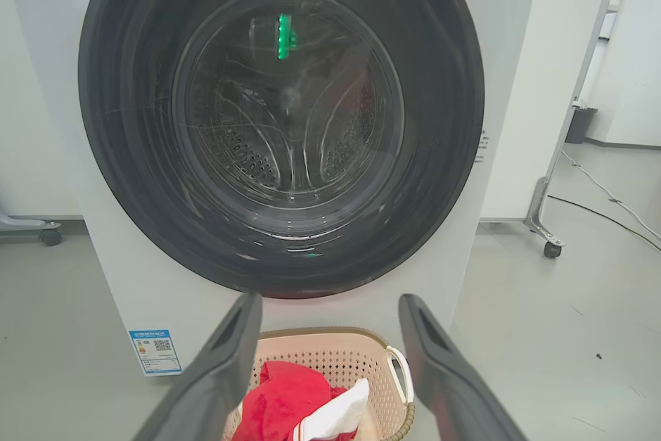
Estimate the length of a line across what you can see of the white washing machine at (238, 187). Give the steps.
Physical size ≈ 54.6 cm
Opposite edges: (72, 187), (484, 187)
Size in the image = 484 - 72 = 412 px
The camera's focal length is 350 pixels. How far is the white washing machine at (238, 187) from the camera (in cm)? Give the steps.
Distance = focal length · physical size / size in the image = 350 · 54.6 / 412 = 46.4 cm
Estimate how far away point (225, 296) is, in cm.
52.9
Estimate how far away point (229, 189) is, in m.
0.483
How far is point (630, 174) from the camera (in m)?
2.044
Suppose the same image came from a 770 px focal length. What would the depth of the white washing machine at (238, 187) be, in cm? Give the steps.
Distance = focal length · physical size / size in the image = 770 · 54.6 / 412 = 102.0 cm
